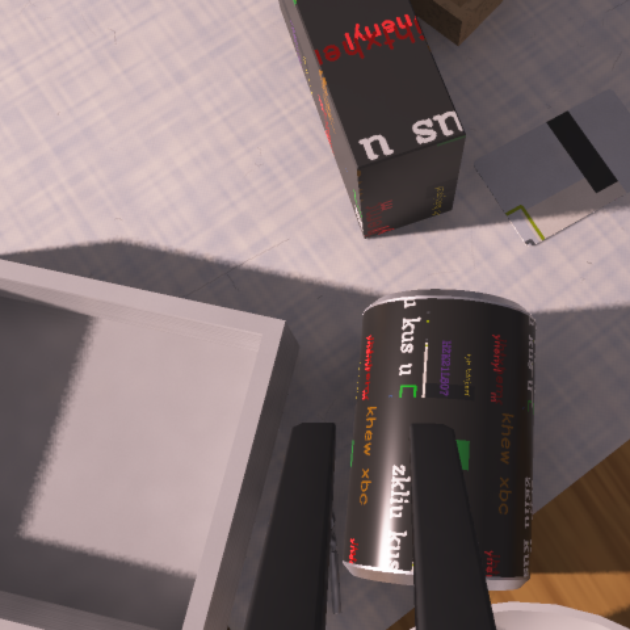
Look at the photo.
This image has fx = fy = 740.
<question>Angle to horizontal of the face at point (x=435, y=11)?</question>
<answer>89 deg</answer>
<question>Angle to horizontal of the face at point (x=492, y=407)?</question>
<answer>26 deg</answer>
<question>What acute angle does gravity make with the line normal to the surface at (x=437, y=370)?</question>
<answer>9 deg</answer>
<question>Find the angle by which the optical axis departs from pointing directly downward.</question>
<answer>16 deg</answer>
